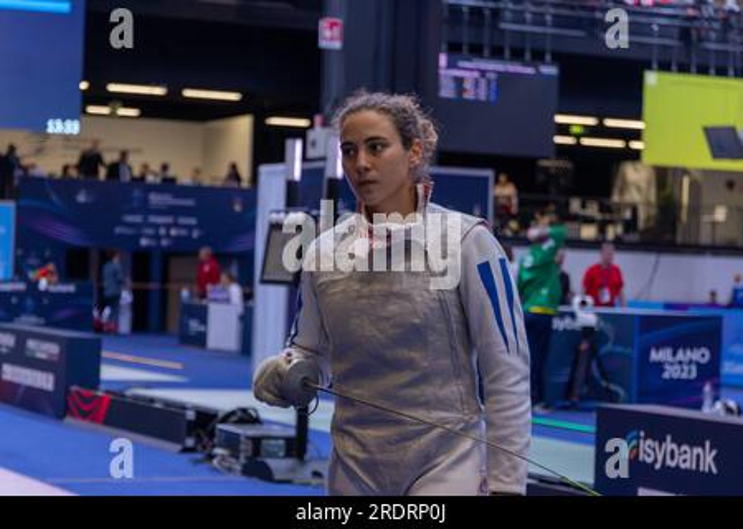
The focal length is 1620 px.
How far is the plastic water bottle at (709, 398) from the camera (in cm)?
1587.9
